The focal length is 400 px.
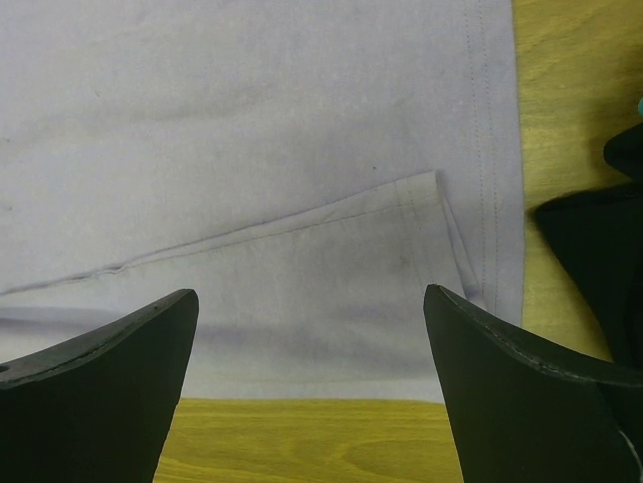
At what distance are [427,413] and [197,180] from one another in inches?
7.38

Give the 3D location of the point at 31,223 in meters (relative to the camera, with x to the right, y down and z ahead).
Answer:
(-0.189, -0.013, 0.254)

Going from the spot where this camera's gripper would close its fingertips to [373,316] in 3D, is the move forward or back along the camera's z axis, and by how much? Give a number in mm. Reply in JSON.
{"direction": "forward", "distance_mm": 71}

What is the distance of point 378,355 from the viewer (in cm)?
22.4

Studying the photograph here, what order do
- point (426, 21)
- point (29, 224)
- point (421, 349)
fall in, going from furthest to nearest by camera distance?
point (29, 224)
point (421, 349)
point (426, 21)

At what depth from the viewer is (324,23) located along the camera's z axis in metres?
0.196

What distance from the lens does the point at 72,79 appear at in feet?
0.748

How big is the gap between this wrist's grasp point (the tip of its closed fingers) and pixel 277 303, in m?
0.085

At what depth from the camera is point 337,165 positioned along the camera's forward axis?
0.208m

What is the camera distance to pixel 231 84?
21.1cm

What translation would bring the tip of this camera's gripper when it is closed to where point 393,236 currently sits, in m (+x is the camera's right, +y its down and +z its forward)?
(0.042, -0.023, 0.059)

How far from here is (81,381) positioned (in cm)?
7.8

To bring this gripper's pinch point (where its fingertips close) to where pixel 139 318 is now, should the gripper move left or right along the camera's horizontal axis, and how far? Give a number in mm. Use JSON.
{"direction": "left", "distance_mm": 45}

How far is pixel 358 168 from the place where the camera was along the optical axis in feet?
0.675

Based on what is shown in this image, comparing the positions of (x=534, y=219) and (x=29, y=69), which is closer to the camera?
(x=534, y=219)

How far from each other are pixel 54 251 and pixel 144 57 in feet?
0.447

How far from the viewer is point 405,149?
0.655ft

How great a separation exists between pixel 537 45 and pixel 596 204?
0.078 m

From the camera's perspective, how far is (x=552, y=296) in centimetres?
20.0

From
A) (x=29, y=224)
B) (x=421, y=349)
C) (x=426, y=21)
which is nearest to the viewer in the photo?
(x=426, y=21)

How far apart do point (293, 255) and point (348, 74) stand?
0.098m

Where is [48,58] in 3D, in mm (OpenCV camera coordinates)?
(-160, -108, 228)

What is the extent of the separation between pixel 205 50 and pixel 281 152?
0.068 meters

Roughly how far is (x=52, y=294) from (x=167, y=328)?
0.195 m

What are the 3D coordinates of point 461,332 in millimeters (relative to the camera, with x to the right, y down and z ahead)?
(39, 25, 111)

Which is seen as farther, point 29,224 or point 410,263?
point 29,224

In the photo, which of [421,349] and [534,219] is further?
[421,349]
